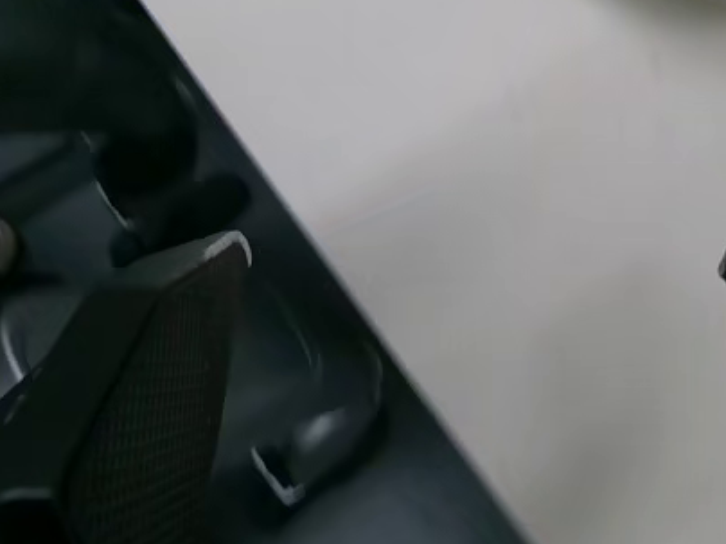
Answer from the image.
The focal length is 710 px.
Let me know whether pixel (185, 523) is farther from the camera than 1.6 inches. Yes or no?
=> yes
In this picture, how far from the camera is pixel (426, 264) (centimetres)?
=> about 17.0 centimetres
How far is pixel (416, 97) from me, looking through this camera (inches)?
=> about 7.2 inches
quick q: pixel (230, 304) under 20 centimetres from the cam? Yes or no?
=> yes
